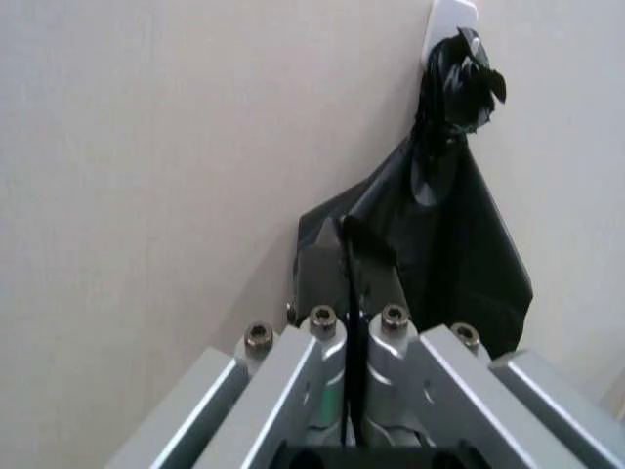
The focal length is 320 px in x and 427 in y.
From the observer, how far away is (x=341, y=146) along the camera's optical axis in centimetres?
30.8

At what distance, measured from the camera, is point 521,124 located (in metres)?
0.364

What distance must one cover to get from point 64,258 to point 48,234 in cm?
1.9

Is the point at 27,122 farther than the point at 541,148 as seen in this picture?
No

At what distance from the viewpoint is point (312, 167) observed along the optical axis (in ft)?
1.004

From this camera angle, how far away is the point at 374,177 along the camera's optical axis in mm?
288

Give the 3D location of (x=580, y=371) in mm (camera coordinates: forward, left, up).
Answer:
(565, -479, -182)

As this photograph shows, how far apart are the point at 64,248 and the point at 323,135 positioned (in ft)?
0.778

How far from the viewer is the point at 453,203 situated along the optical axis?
0.336m

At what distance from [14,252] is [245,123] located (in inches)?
8.04

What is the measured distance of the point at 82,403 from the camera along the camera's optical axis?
0.310 metres

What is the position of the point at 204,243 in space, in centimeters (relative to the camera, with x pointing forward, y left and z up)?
(29.8, 10.2, -0.5)

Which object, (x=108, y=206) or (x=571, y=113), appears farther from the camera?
(x=571, y=113)

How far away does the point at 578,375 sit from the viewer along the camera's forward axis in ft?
1.859

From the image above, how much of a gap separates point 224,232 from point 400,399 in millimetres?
241

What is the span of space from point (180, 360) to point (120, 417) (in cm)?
7.9

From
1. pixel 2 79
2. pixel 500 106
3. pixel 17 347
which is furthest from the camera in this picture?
pixel 500 106

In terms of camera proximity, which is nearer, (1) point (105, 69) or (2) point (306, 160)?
(1) point (105, 69)

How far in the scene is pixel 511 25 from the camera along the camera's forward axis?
1.058 ft

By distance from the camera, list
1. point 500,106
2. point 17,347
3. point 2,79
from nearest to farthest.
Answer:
point 2,79, point 17,347, point 500,106

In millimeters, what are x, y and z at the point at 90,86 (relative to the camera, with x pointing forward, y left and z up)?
(235, 168, 85)

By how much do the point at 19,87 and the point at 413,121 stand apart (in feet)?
1.083

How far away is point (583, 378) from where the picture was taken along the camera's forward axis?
0.574 m
